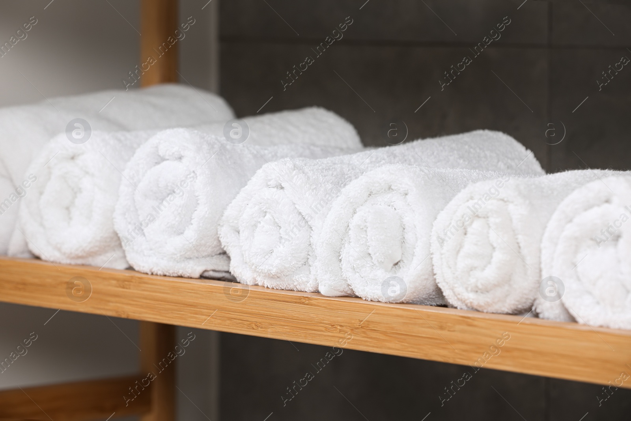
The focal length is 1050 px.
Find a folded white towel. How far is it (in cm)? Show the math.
Pixel: (313, 188)
Edge pixels: (222, 244), (504, 135)
Apparent size = √((504 - 222)² + (244 - 135)²) = 302 px
Actual size ≈ 29.0 cm
Depth = focal length × actual size / apparent size = 1050 × 29.0 / 302 = 100.8 cm
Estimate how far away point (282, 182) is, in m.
0.994
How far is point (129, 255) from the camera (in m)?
1.092
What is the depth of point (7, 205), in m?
1.176
